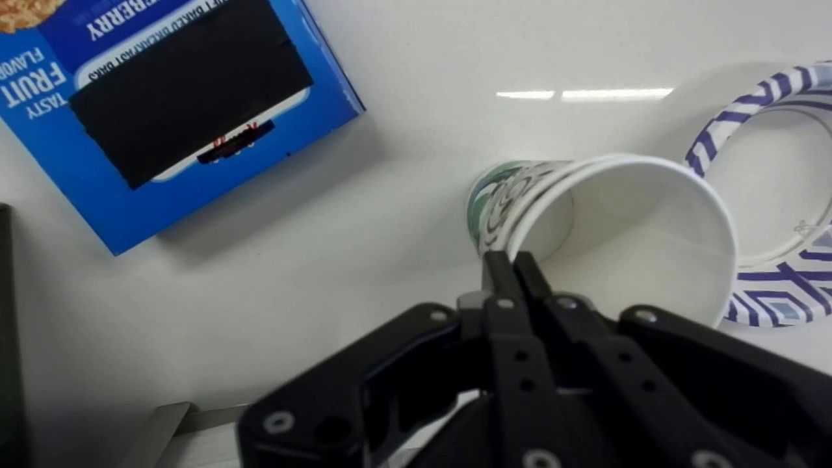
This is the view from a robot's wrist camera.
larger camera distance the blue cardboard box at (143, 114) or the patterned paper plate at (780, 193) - The patterned paper plate.
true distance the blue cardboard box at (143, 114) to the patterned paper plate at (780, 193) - 36.0 centimetres.
